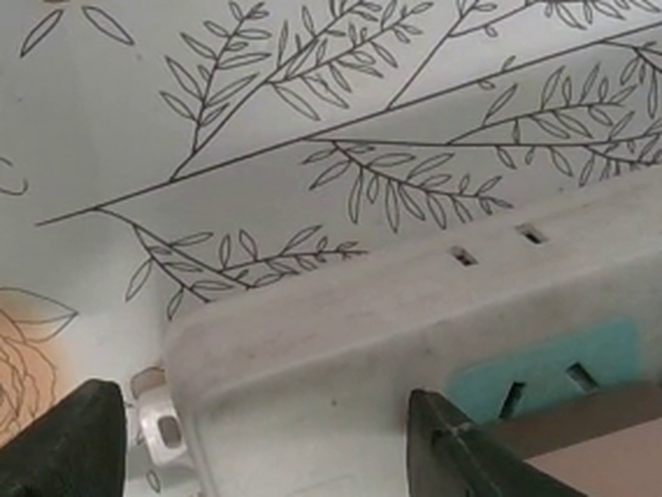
Q1. For the log: distance between point (24,161) and point (563,354)? (in cm) No need to be exact.
A1. 10 centimeters

Q2. Please tell me the depth of point (98,49) as seen from the camera. (in cm) No need to be exact.
A2. 15 centimeters

Q3. Depth of point (456,286) from the viewer? (in cm) No need to be exact.
A3. 15 centimeters

Q4. camera to point (298,389) distance pls
(in cm) No need to be exact.
A4. 14 centimeters

Q5. Checking: how far is point (24,161) from my camera right now? (in cm) No need to be exact.
A5. 15 centimeters

Q6. So is point (361,233) further from the camera than 10 centimeters, would you say? Reply YES or NO.
A6. YES

